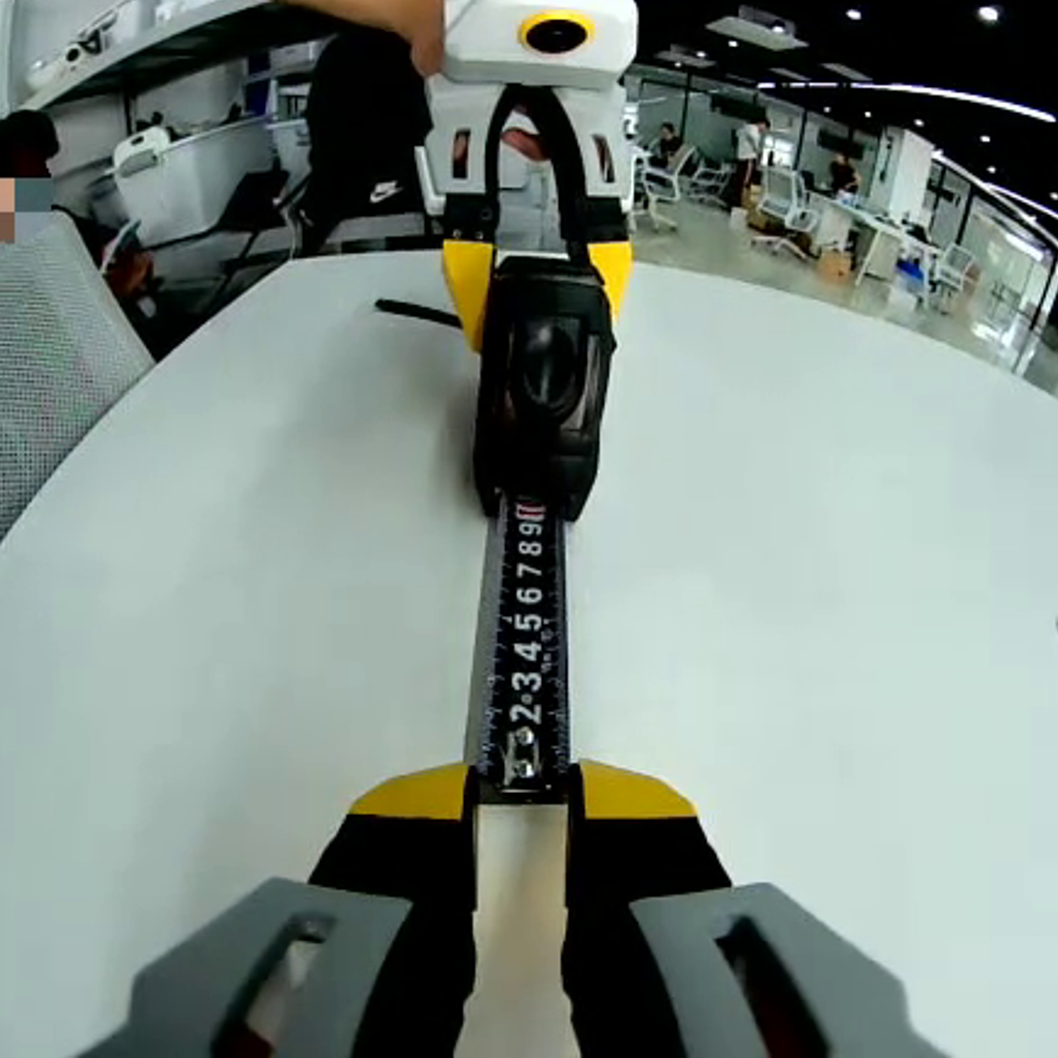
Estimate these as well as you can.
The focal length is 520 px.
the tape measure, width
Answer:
about 21 mm
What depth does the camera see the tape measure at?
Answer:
about 125 mm
